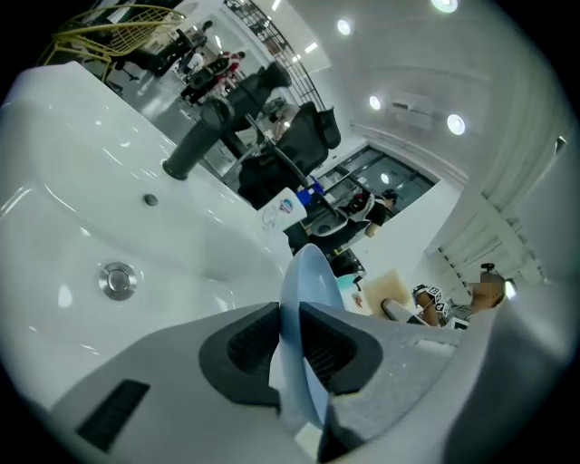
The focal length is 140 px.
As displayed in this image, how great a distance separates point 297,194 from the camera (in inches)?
10.94

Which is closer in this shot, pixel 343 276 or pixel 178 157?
pixel 178 157

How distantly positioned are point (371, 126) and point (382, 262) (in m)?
5.36

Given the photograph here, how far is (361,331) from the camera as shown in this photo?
0.195 feet

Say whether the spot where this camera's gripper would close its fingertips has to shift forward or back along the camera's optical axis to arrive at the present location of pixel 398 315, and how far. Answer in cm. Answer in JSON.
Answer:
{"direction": "forward", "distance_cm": 6.4}

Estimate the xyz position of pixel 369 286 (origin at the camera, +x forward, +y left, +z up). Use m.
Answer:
(0.238, -0.159, -0.103)

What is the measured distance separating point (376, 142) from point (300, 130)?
5.66m

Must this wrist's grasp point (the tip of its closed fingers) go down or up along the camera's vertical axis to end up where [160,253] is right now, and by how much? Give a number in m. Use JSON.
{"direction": "up", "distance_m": 0.033}

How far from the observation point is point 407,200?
3.33m

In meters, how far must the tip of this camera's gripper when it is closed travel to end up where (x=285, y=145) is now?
0.83

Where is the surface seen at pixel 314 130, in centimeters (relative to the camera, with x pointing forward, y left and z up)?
(77.0, -16.7, 68.2)

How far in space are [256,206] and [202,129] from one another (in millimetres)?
512

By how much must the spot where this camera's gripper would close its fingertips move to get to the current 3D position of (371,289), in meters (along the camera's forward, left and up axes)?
(0.124, -0.153, -0.054)

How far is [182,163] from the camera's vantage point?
6.15 inches

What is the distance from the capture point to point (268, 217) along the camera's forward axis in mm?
284

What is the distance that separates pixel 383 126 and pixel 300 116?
19.031 feet

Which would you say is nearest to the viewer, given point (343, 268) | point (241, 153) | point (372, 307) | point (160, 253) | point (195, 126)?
point (160, 253)

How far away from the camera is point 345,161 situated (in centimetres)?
505.8

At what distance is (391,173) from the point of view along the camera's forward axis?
12.806 feet

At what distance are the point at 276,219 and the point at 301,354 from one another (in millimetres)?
236

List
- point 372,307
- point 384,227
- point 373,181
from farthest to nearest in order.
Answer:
point 373,181, point 384,227, point 372,307

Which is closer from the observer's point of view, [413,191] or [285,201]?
[285,201]

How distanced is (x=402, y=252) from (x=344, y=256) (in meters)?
1.60

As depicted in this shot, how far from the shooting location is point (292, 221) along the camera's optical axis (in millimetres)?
282

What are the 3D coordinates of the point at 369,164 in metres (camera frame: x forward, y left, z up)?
(4.472, -3.078, 2.679)

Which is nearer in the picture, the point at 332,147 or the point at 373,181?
the point at 332,147

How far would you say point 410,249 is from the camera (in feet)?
8.56
